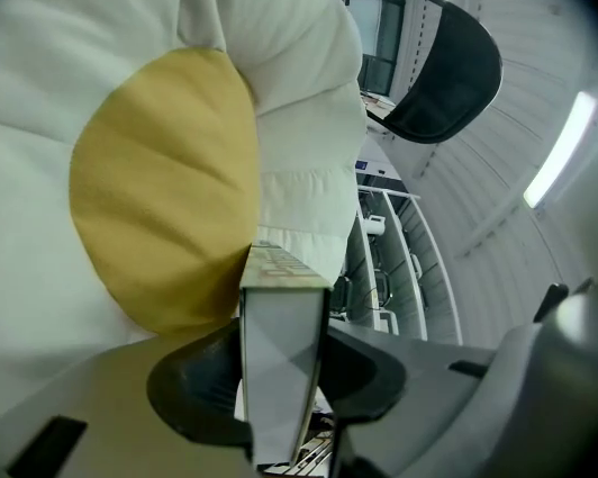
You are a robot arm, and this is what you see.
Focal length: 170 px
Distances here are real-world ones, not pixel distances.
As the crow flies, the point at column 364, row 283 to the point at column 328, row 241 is 1.11 meters.
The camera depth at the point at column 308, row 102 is 0.28 meters.
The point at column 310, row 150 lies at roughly 0.37 meters from the camera.
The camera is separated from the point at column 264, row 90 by 0.20 meters.
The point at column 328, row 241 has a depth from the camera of 0.55 meters.
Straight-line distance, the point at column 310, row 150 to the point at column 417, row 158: 4.08 meters.
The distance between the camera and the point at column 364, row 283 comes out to 1.47 meters.
